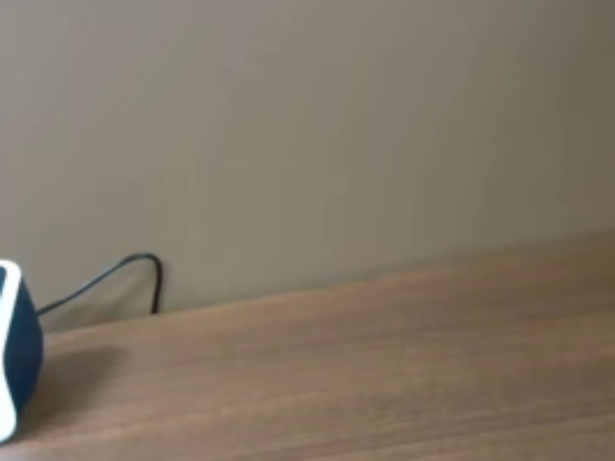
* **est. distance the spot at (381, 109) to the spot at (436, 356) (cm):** 20.8
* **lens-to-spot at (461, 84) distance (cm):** 58.9
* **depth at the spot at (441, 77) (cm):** 58.7
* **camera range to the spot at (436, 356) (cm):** 49.3
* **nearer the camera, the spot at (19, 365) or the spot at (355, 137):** spot at (19, 365)
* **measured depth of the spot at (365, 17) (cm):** 57.2
